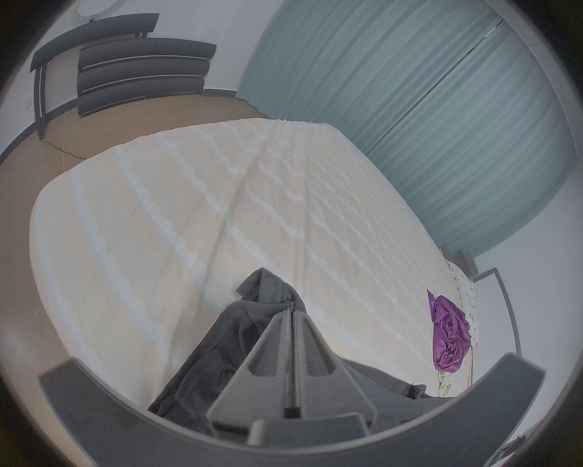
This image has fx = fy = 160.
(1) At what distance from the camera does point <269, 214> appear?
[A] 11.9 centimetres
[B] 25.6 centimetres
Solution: B
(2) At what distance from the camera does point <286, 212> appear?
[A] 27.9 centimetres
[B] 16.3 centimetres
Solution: A
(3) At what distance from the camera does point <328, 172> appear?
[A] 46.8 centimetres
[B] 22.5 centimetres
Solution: A
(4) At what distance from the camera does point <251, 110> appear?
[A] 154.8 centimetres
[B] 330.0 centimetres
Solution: A
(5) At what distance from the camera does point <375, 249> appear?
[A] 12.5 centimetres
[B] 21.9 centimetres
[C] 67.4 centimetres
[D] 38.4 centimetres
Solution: D
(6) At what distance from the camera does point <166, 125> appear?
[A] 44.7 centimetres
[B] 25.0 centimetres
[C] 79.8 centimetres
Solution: C
